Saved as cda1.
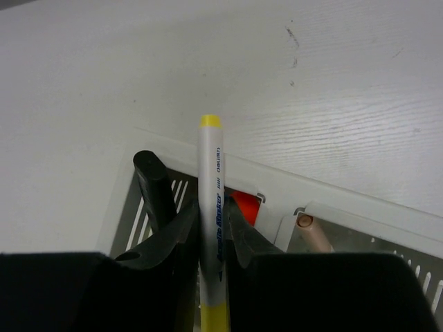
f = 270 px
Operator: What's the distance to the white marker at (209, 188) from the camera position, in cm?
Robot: 13.4 centimetres
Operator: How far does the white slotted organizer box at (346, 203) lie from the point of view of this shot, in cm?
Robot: 12.7 centimetres
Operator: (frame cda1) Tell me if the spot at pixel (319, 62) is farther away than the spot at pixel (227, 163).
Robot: Yes
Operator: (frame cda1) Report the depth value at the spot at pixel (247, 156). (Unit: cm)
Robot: 27.2 centimetres
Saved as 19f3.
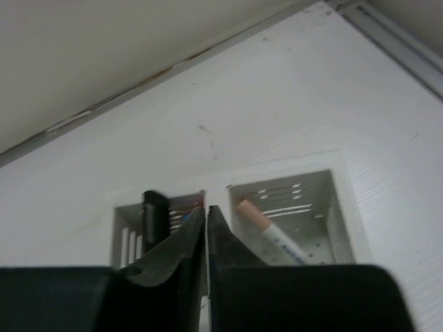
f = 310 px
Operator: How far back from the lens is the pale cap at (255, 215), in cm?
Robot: 23.7 centimetres
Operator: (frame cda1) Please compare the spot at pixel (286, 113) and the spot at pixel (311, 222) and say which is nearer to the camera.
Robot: The spot at pixel (311, 222)
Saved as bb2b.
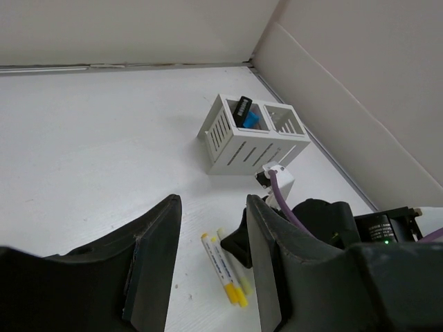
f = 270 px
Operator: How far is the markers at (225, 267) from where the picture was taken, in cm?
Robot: 45.8 centimetres
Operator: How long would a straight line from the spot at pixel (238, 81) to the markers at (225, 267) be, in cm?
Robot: 58.4 centimetres
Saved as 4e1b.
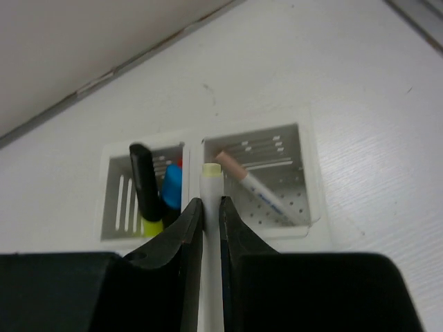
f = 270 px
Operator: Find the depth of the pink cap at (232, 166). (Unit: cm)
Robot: 22.2 centimetres
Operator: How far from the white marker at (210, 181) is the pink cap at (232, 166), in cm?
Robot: 8.3 centimetres
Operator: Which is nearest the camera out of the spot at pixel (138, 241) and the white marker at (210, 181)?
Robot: The white marker at (210, 181)
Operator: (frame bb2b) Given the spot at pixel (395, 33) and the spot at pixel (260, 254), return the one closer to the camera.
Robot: The spot at pixel (260, 254)
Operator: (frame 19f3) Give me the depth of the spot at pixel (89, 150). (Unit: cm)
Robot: 45.6 centimetres
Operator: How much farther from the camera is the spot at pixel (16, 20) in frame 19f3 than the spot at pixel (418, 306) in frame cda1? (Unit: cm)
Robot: 35.0 centimetres
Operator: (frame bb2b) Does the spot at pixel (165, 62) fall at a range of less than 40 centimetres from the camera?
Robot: No
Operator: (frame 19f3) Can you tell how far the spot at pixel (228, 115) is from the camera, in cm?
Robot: 42.5 centimetres
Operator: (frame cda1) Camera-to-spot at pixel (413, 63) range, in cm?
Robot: 24.3 centimetres
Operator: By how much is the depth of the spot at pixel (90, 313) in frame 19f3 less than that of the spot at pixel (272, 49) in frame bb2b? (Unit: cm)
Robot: 87.6 centimetres
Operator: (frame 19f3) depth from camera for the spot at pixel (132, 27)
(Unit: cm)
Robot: 44.5 centimetres
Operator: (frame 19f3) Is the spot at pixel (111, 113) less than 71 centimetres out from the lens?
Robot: Yes
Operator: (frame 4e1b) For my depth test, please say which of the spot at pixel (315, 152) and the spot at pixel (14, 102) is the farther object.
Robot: The spot at pixel (14, 102)
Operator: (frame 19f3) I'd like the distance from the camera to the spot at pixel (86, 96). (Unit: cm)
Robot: 49.7 centimetres
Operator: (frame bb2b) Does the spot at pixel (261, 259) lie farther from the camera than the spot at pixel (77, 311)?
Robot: Yes
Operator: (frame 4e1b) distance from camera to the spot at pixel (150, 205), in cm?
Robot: 24.0 centimetres
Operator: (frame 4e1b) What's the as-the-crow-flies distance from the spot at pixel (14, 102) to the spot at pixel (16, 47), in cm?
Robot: 11.6 centimetres
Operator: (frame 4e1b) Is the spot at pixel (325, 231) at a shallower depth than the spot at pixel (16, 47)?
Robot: Yes
